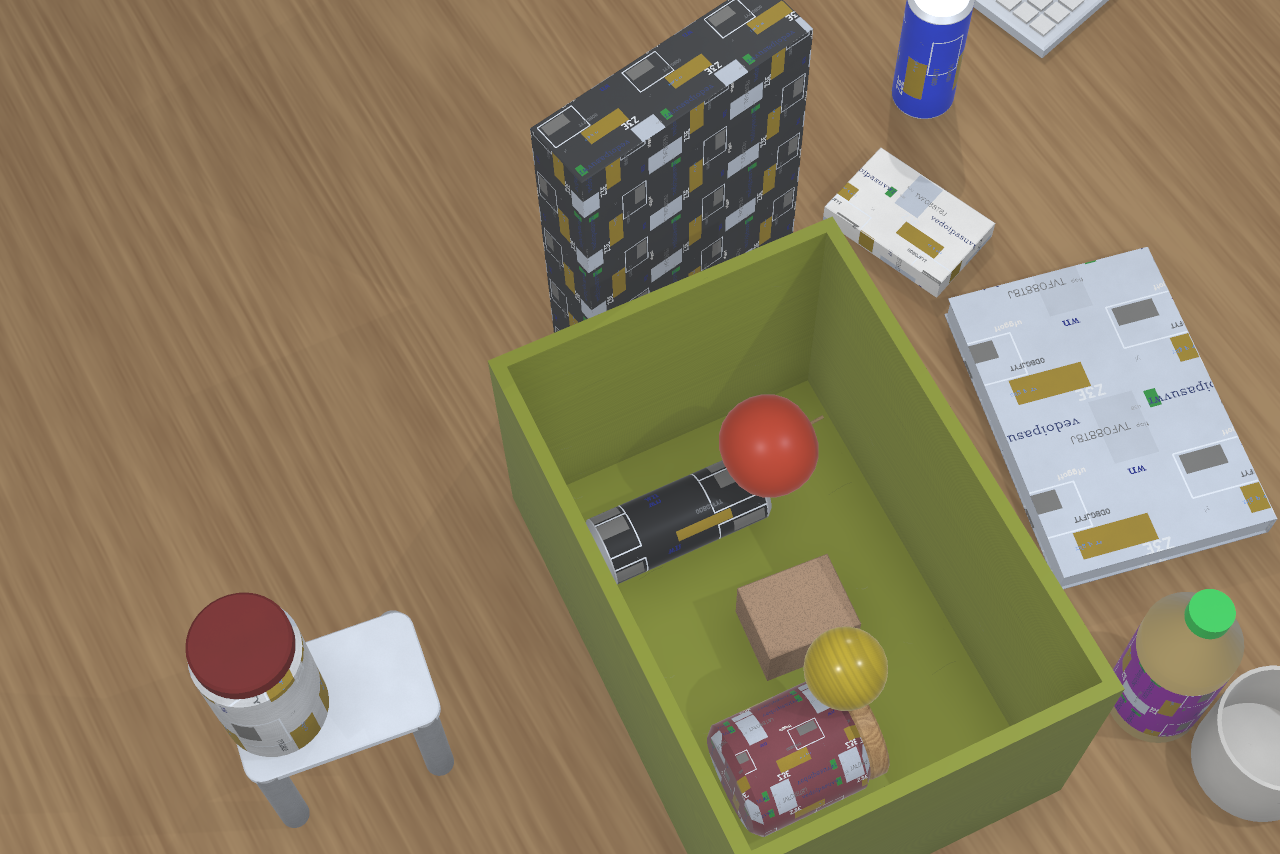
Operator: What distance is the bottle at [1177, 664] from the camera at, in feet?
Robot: 4.2 feet.
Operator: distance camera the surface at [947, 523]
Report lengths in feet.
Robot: About 4.4 feet from the camera.
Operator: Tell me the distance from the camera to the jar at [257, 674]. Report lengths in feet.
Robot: Approximately 3.8 feet.
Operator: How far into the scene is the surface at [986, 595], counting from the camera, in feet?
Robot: Estimated at 4.3 feet.
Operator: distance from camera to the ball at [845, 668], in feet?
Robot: I'd say 4.2 feet.
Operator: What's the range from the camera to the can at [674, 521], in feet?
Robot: 4.6 feet or so.
